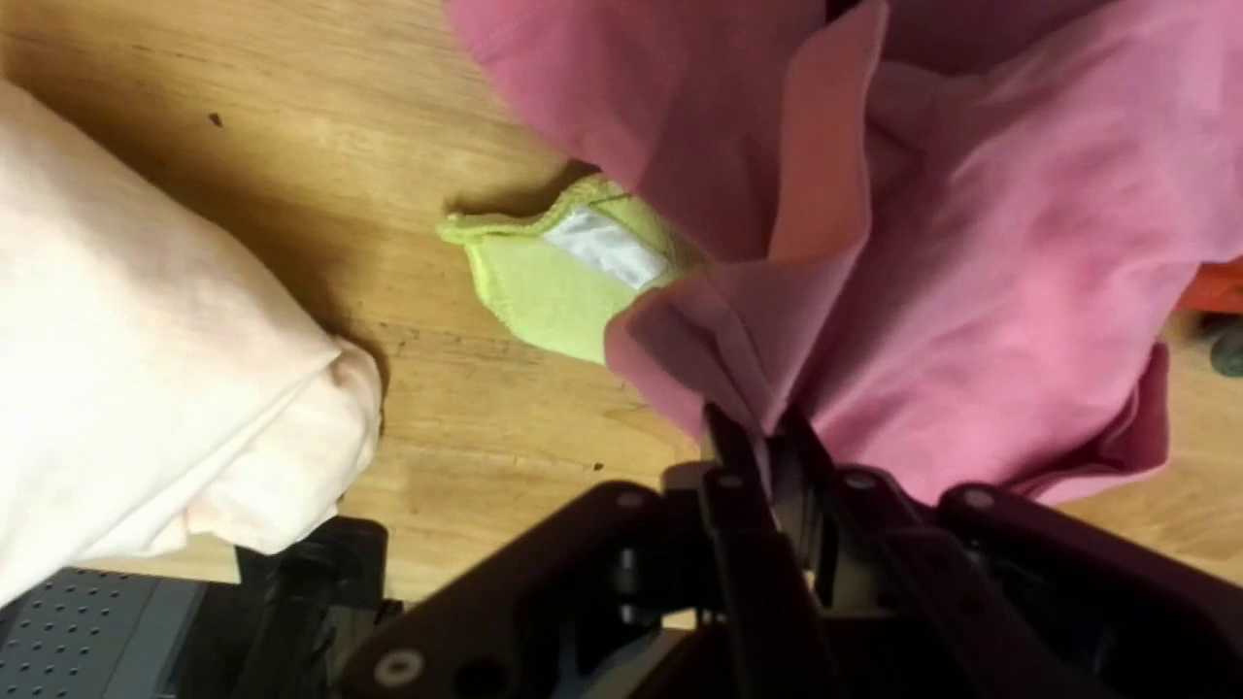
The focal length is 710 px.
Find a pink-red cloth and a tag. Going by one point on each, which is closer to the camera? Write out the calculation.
Pink-red cloth: pixel (994, 171), depth ≈ 17.5 cm
Tag: pixel (588, 234), depth ≈ 25.0 cm
Comparison: 17.5 < 25.0
Closer to the camera: pink-red cloth
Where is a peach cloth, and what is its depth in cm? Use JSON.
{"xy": [191, 420], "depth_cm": 20.8}
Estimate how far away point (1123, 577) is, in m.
0.100
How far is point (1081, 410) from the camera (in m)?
0.200
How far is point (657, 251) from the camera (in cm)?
25.2
